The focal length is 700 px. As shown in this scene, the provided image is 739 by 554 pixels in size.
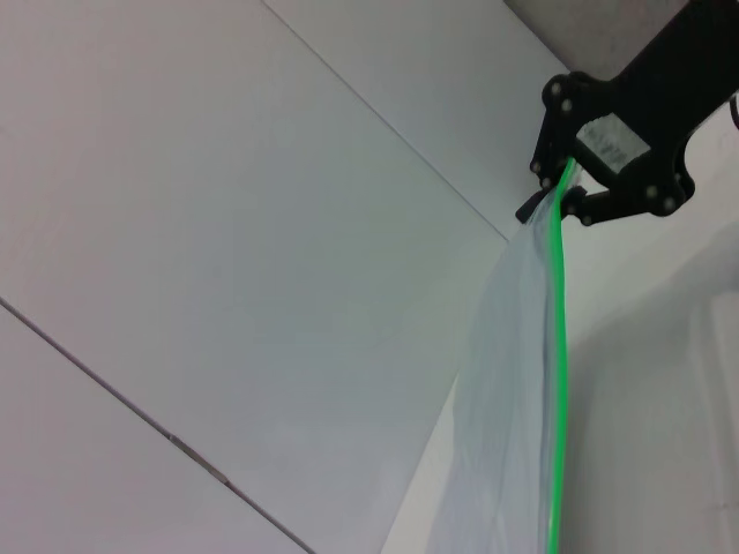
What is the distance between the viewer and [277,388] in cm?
47.9

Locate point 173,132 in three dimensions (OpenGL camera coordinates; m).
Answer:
(-0.133, 0.105, -0.502)

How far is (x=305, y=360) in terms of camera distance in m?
0.503

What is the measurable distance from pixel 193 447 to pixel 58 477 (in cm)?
7.8

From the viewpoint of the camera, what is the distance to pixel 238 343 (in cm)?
47.2

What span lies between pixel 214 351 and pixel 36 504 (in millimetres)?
136

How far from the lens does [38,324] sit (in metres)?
0.396

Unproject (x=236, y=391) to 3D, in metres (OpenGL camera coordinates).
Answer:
(-0.082, -0.073, -0.457)

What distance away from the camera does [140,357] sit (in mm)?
420

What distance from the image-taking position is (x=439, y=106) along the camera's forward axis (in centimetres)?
74.2

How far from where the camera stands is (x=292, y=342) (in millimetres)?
502

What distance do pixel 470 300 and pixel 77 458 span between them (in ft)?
1.244

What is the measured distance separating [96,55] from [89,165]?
88 millimetres

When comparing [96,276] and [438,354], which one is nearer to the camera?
[96,276]

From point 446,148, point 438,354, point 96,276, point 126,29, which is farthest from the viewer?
point 446,148

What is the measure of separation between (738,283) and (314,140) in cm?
34.0

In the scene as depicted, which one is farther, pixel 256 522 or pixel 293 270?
pixel 293 270

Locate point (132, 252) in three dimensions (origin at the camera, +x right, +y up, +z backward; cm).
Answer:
(-14.4, 1.8, -44.5)

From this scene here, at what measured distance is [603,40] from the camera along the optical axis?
96.1 centimetres

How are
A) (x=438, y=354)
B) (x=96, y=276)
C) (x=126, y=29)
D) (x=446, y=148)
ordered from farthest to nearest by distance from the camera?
(x=446, y=148), (x=438, y=354), (x=126, y=29), (x=96, y=276)

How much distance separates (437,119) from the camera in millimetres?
730

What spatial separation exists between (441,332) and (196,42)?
0.310 metres

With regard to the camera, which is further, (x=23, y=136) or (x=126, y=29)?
(x=126, y=29)
